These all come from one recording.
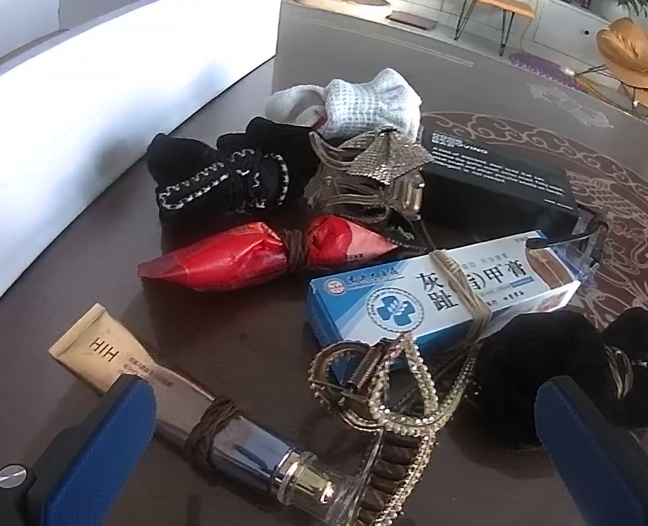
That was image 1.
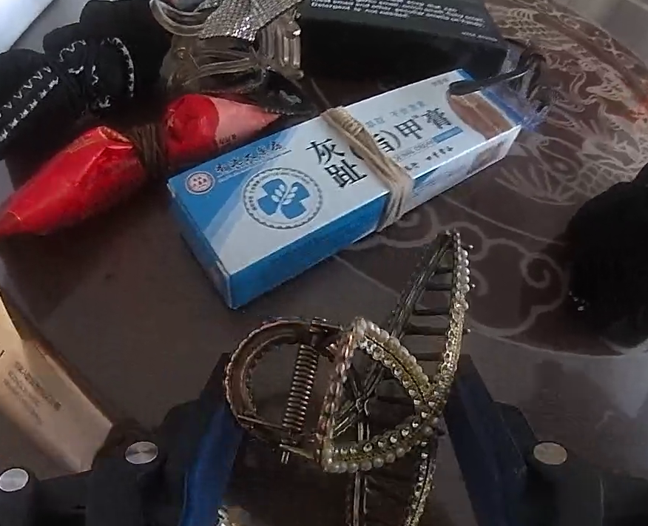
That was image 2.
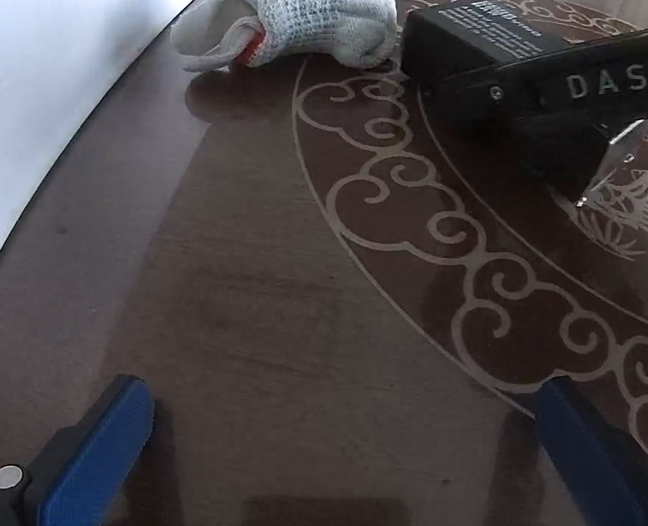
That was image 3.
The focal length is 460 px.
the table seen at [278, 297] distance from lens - 13.6 centimeters
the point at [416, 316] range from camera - 13.2 centimeters
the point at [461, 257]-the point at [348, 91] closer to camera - the point at [461, 257]
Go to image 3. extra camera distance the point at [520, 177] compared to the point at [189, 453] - 5.6 centimeters
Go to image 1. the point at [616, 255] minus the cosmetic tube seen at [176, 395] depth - 11.9 centimeters
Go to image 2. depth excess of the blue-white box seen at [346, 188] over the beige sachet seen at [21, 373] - 3.3 centimeters
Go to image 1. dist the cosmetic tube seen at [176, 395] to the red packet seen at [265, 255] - 7.5 centimeters
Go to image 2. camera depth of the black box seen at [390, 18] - 18.0 centimeters
